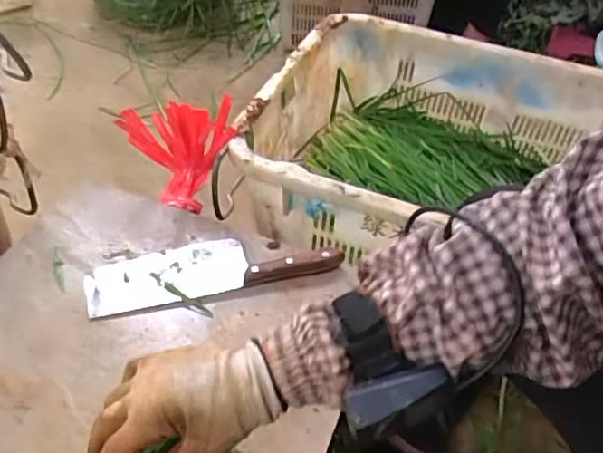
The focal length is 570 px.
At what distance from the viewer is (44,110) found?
1.312 metres

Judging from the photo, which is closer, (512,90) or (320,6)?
(512,90)

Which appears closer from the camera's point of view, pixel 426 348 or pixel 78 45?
pixel 426 348

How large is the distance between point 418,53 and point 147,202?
57.0 cm

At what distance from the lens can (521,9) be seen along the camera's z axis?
153.4cm

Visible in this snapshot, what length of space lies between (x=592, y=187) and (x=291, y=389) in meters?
0.223

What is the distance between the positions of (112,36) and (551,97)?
120.2cm

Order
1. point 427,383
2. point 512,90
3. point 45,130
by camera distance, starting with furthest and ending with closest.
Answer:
point 45,130 > point 512,90 > point 427,383

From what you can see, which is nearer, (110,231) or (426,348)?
(426,348)

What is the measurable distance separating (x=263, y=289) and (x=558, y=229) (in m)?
0.373

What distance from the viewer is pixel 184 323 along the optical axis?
2.006 feet

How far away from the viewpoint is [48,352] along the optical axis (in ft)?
1.872

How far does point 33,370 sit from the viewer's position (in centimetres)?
55.5

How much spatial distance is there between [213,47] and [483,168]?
0.932 metres

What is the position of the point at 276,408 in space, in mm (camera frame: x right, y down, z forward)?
(-17, 123, 388)

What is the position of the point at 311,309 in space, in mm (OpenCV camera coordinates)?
(7, 57, 395)

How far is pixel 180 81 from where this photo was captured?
1484 millimetres

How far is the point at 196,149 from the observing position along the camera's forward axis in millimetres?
732

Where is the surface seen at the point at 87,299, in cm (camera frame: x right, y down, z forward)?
(-23.2, 7.9, 62.1)

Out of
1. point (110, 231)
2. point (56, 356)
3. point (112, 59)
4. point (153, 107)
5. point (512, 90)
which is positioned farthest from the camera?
point (112, 59)

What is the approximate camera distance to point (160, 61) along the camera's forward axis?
1.550m

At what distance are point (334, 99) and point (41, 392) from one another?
2.438ft

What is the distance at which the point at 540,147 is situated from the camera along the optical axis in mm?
1041
